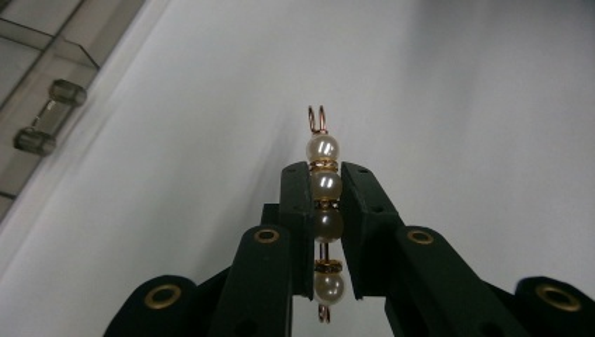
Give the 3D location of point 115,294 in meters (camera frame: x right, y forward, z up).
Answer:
(-0.076, 0.127, -0.053)

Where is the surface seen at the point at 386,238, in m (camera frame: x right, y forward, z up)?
(0.021, 0.071, -0.016)

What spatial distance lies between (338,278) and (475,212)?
0.101 meters

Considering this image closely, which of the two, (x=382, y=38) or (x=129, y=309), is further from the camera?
(x=382, y=38)

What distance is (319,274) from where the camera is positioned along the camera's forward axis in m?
0.088

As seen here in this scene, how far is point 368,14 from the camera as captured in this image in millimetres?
186

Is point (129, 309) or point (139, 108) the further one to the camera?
point (139, 108)

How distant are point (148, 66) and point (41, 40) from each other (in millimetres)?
56

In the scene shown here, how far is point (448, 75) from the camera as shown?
177mm

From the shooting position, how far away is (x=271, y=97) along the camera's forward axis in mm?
162

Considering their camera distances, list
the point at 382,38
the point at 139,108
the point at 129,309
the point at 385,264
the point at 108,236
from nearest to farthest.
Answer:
1. the point at 129,309
2. the point at 385,264
3. the point at 108,236
4. the point at 139,108
5. the point at 382,38

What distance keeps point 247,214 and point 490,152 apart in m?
0.133

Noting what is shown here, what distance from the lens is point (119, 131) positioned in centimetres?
14.9

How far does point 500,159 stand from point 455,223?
1.85 inches

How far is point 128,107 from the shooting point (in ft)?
0.502

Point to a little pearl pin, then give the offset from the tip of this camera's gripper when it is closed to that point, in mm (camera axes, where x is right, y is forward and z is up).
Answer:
(323,211), offset (-2, -23, -5)

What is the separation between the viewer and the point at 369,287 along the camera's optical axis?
7.4 centimetres

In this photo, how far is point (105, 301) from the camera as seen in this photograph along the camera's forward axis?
0.411 feet
